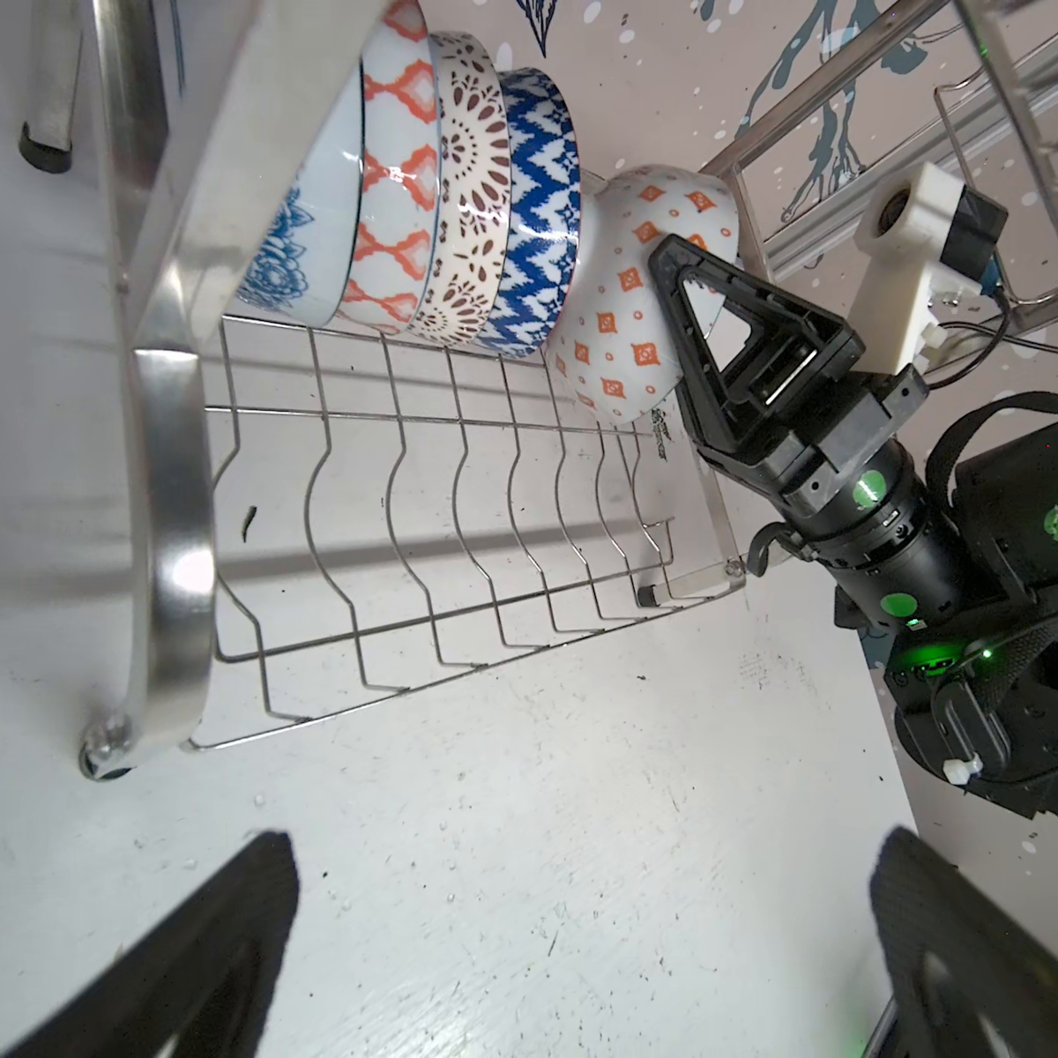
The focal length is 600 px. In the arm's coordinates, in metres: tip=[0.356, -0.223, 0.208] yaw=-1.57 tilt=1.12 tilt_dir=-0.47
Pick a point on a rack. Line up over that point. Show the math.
Rack: at (159, 478)
Going straight down, the gripper lands at: (215, 847)
Offset right in the image ≈ -0.064 m
Offset up in the image ≈ 0.058 m
Image right, in the arm's axes = (cos(yaw), sin(yaw)) = (cos(-1.57), sin(-1.57)) = (0.001, -1.000)
Image up, in the arm's axes = (-sin(yaw), cos(yaw)) = (1.000, 0.001)
Move = offset right · image right + offset up · image up = -0.064 · (0.001, -1.000) + 0.058 · (1.000, 0.001) = (0.058, 0.064) m
Goal = tip + move = (0.356, -0.223) + (0.058, 0.064) = (0.414, -0.159) m
Distance to move = √(0.058² + 0.064²) = 0.086 m
Lined up before moving (within 0.02 m)? 0.086 ≥ 0.02, so no
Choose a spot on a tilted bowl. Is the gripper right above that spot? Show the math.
Tilted bowl: at (617, 301)
Going straight down, the gripper lands at: (215, 847)
Offset right in the image ≈ 0.063 m
Offset up in the image ≈ 0.186 m
Image right, in the arm's axes = (cos(yaw), sin(yaw)) = (cos(-1.57), sin(-1.57)) = (0.001, -1.000)
Image up, in the arm's axes = (-sin(yaw), cos(yaw)) = (1.000, 0.001)
Move = offset right · image right + offset up · image up = 0.063 · (0.001, -1.000) + 0.186 · (1.000, 0.001) = (0.186, -0.063) m
Goal = tip + move = (0.356, -0.223) + (0.186, -0.063) = (0.542, -0.286) m
Distance to move = √(0.186² + (-0.063)²) = 0.196 m
Lined up (within 0.02 m)? 0.196 ≥ 0.02, so no
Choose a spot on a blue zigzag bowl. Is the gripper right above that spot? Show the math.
Blue zigzag bowl: at (538, 209)
Going straight down, the gripper lands at: (215, 847)
Offset right in the image ≈ 0.021 m
Offset up in the image ≈ 0.201 m
Image right, in the arm's axes = (cos(yaw), sin(yaw)) = (cos(-1.57), sin(-1.57)) = (0.001, -1.000)
Image up, in the arm's axes = (-sin(yaw), cos(yaw)) = (1.000, 0.001)
Move = offset right · image right + offset up · image up = 0.021 · (0.001, -1.000) + 0.201 · (1.000, 0.001) = (0.201, -0.021) m
Goal = tip + move = (0.356, -0.223) + (0.201, -0.021) = (0.557, -0.244) m
Distance to move = √(0.201² + (-0.021)²) = 0.202 m
Lined up (within 0.02 m)? 0.202 ≥ 0.02, so no
